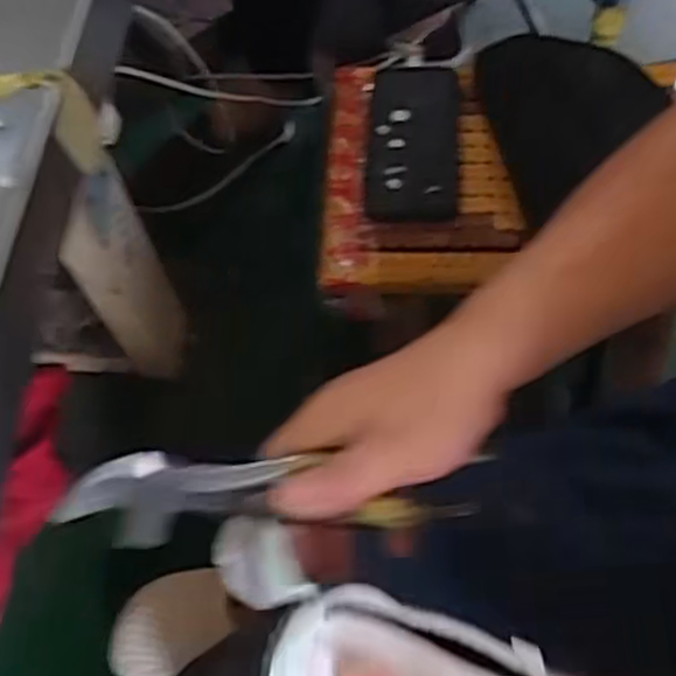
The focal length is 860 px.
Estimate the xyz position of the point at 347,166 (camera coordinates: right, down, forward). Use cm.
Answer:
(0.9, -15.5, 77.9)

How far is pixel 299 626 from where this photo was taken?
312mm

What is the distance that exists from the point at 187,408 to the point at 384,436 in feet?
3.096

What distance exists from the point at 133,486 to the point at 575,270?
0.219 metres

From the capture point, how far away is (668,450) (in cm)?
53.6

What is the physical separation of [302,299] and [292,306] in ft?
0.062

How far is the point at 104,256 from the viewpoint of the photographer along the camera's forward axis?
88.8 centimetres

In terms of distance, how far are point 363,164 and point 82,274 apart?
0.323 meters

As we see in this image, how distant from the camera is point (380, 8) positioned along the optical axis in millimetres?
1018

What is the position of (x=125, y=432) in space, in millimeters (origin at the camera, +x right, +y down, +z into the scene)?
(-305, 136, 1252)

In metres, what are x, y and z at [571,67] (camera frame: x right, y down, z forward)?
(0.215, -0.249, 0.789)

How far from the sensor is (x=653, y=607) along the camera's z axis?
1.523 ft

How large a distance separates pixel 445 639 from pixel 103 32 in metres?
0.853

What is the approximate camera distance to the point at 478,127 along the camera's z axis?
2.573 feet

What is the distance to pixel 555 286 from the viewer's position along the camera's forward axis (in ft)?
1.297

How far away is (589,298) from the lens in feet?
1.330

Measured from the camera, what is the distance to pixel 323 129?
47.90 inches

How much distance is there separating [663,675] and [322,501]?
23.2 centimetres
